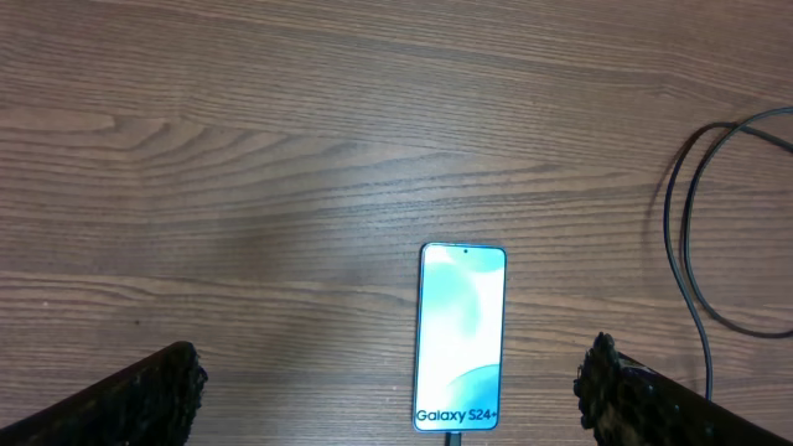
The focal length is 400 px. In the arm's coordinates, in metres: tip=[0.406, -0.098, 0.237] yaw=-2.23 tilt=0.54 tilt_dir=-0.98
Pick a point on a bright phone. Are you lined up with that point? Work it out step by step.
Bright phone: pixel (464, 268)
Going straight down, the gripper lands at: (340, 279)
Offset right in the picture ≈ 0.103 m
Offset up in the picture ≈ 0.010 m
Picture right, in the arm's axes = (cos(yaw), sin(yaw)) = (cos(-2.23), sin(-2.23)) = (-0.612, -0.790)
Picture up, in the arm's axes = (-sin(yaw), cos(yaw)) = (0.790, -0.612)
Move = offset right · picture right + offset up · picture up = 0.103 · (-0.612, -0.790) + 0.010 · (0.790, -0.612) = (-0.055, -0.087) m
Target = tip + move = (0.406, -0.098) + (-0.055, -0.087) = (0.351, -0.185) m
Length of the move = √((-0.055)² + (-0.087)²) = 0.103 m
Lined up (within 0.02 m)? 0.103 ≥ 0.02, so no
